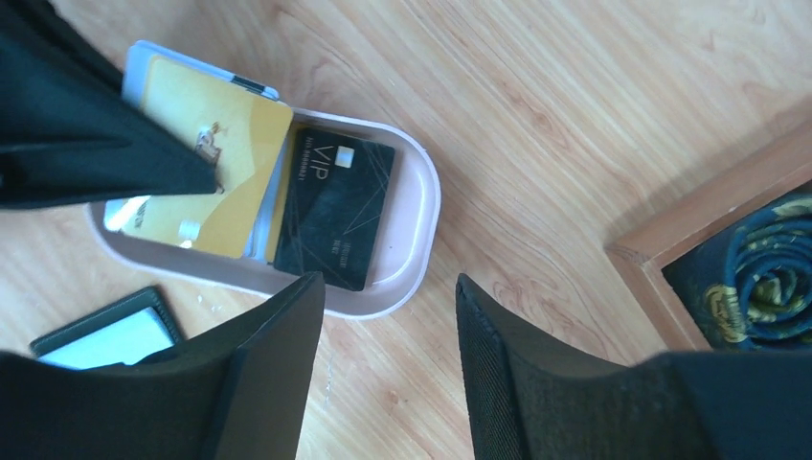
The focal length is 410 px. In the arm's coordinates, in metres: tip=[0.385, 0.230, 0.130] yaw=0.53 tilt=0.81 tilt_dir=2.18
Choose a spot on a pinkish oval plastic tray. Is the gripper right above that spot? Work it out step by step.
Pinkish oval plastic tray: pixel (410, 215)
Going straight down, the gripper lands at: (405, 251)
Offset right in the image ~ 0.002 m
Offset up in the image ~ 0.022 m
Image right, in the arm's axes = (cos(yaw), sin(yaw)) = (cos(0.53), sin(0.53)) = (0.863, 0.506)
Image up, in the arm's axes = (-sin(yaw), cos(yaw)) = (-0.506, 0.863)
Move = offset right * image right + offset up * image up = 0.002 * (0.863, 0.506) + 0.022 * (-0.506, 0.863) = (-0.009, 0.020) m
New position = tip + move = (0.385, 0.230) + (-0.009, 0.020) = (0.376, 0.250) m
Distance to move = sqrt((-0.009)**2 + 0.020**2) = 0.022 m
Lined up (within 0.02 m)? 0.022 >= 0.02, so no
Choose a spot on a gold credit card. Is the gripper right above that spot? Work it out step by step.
Gold credit card: pixel (224, 120)
Going straight down, the gripper lands at: (405, 251)
Offset right in the image ~ -0.071 m
Offset up in the image ~ 0.063 m
Image right, in the arm's axes = (cos(yaw), sin(yaw)) = (cos(0.53), sin(0.53)) = (0.863, 0.506)
Image up, in the arm's axes = (-sin(yaw), cos(yaw)) = (-0.506, 0.863)
Move = offset right * image right + offset up * image up = -0.071 * (0.863, 0.506) + 0.063 * (-0.506, 0.863) = (-0.093, 0.018) m
New position = tip + move = (0.385, 0.230) + (-0.093, 0.018) = (0.292, 0.248) m
Distance to move = sqrt((-0.093)**2 + 0.018**2) = 0.095 m
Lined up (within 0.02 m)? 0.095 >= 0.02, so no
